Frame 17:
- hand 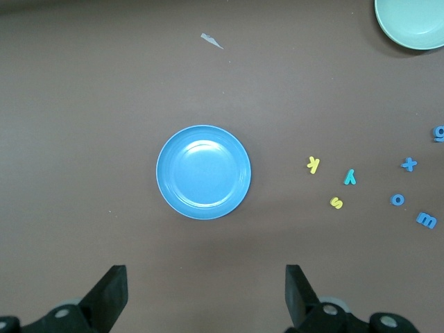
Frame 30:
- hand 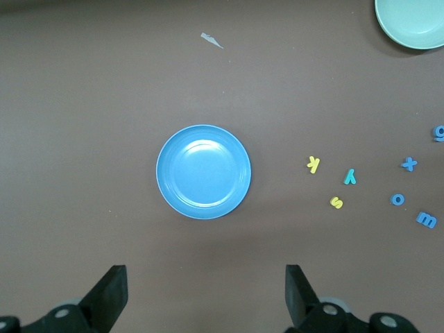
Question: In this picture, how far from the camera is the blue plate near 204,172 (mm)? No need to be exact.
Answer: 574 millimeters

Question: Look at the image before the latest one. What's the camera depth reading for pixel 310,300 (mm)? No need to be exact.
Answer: 114 millimeters

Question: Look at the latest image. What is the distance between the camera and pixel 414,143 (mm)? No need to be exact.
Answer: 566 millimeters

